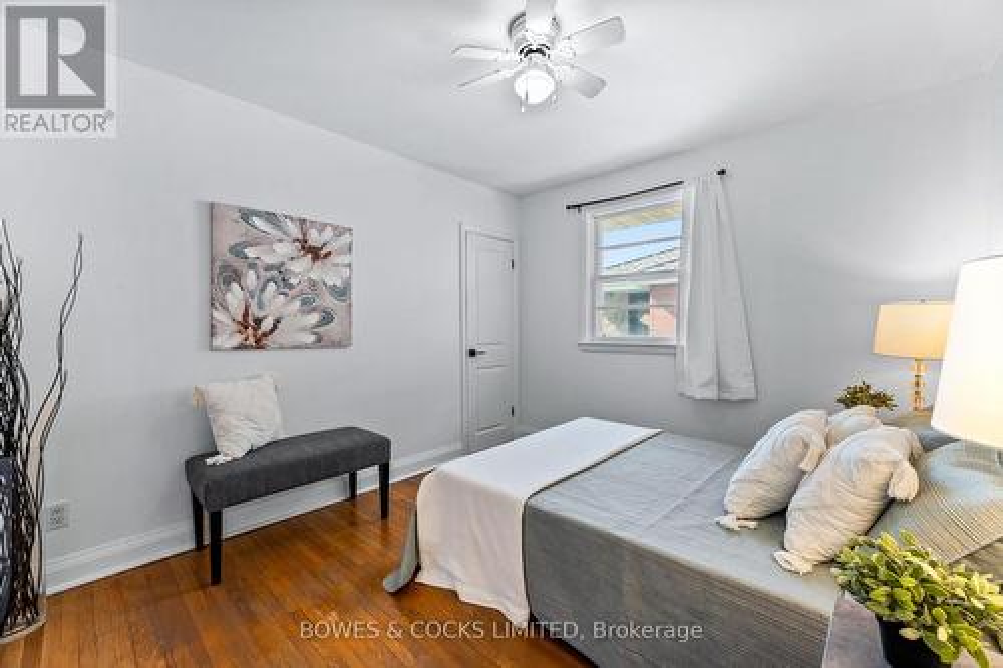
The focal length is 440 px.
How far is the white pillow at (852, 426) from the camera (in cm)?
169.5
